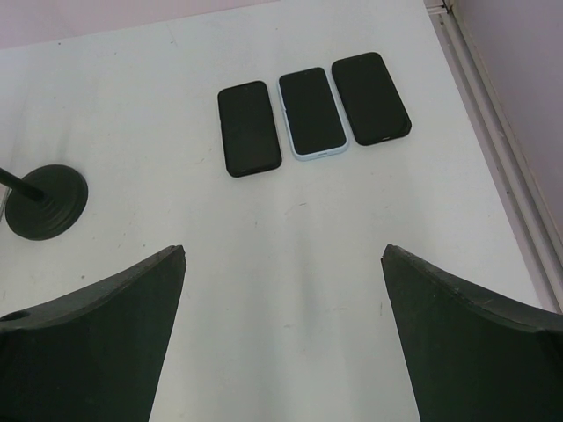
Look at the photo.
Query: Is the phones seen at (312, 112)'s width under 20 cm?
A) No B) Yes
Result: B
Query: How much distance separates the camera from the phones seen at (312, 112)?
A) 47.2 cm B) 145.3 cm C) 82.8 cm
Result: A
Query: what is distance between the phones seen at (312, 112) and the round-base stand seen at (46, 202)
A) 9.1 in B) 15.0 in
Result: B
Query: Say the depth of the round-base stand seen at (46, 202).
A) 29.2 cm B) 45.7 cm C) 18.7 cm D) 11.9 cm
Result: B
